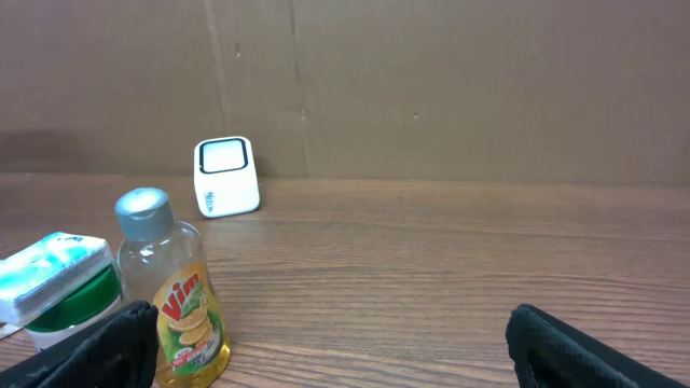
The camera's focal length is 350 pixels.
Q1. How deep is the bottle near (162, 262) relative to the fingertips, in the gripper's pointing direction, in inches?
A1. 5 in

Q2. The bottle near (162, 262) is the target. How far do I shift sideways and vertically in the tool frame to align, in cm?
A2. left by 12 cm, down by 7 cm

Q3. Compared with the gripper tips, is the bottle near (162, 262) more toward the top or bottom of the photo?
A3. top

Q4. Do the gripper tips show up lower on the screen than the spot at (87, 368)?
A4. no

